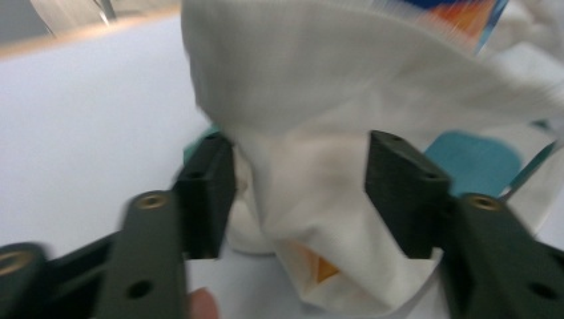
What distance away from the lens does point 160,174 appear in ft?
0.641

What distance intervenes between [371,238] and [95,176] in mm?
177

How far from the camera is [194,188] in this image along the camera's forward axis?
77 mm

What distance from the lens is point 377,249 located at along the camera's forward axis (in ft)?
0.426

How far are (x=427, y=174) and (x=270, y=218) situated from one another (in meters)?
0.079

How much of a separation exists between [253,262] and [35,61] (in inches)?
10.83

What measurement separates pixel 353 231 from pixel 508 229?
71mm

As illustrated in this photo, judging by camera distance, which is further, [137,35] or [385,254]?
[137,35]

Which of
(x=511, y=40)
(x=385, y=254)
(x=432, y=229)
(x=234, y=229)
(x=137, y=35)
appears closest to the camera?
(x=432, y=229)

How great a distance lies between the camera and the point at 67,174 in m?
0.190

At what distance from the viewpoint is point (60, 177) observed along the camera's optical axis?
18.8 cm

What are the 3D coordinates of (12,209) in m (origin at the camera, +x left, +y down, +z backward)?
(0.161, 0.030, -0.171)

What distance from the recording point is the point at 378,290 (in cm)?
12.4

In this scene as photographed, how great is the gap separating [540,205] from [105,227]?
286 mm

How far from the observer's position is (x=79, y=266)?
0.212 ft

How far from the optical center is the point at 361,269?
4.87 inches

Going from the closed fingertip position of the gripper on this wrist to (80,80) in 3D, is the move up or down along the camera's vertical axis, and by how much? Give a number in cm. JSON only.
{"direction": "up", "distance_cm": 6.5}

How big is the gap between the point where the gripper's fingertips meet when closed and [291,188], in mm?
38

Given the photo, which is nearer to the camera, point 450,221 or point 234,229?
point 450,221

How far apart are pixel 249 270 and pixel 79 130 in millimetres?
166

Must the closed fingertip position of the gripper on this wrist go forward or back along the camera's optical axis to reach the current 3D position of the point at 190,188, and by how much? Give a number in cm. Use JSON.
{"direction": "back", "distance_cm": 3.0}

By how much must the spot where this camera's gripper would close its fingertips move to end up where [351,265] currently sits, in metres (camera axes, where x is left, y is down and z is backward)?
(-0.025, 0.050, -0.016)

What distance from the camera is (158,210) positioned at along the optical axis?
0.232ft

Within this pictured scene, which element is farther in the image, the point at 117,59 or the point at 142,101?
the point at 117,59

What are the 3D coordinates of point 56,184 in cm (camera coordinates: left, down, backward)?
(14.5, 1.6, -18.4)

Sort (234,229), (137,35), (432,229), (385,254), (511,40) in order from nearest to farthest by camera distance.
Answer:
(432,229), (385,254), (234,229), (511,40), (137,35)

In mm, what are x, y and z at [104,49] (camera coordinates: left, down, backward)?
(175, -108, -282)
